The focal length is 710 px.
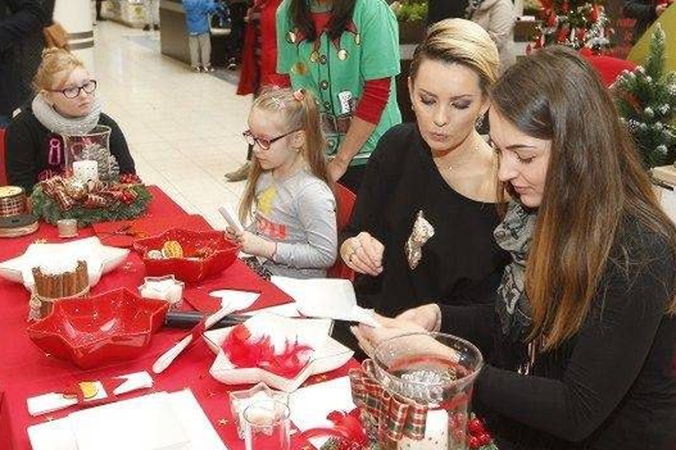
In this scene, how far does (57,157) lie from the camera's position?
2.73 m

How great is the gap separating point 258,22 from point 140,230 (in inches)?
155

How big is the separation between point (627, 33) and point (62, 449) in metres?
6.50

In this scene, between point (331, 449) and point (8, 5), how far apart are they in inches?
117

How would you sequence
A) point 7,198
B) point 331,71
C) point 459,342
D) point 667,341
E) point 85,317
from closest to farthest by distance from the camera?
point 459,342 → point 667,341 → point 85,317 → point 7,198 → point 331,71

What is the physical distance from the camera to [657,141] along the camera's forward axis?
7.98ft

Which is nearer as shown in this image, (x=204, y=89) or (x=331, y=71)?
(x=331, y=71)

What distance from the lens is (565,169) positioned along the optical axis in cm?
125

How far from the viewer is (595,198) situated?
1.24 meters

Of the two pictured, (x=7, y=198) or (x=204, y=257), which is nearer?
(x=204, y=257)

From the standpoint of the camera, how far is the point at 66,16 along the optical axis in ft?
18.9

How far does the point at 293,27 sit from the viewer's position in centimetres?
283

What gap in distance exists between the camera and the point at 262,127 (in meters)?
2.26

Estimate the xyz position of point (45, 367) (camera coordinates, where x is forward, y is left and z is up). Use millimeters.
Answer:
(1503, 594, -289)

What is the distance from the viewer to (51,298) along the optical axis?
5.39 feet

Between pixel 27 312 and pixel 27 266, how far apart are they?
0.19 m

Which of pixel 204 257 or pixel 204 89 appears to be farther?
pixel 204 89

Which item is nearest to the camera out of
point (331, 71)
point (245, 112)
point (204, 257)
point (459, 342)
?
point (459, 342)

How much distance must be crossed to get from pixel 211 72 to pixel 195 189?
18.7 ft

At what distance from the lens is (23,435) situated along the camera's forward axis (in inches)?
50.6

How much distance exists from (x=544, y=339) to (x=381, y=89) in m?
1.54

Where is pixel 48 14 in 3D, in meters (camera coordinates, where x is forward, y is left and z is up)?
(3.70, 1.48, 1.08)

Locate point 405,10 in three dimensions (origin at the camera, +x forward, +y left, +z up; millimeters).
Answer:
(7352, -718, 2260)
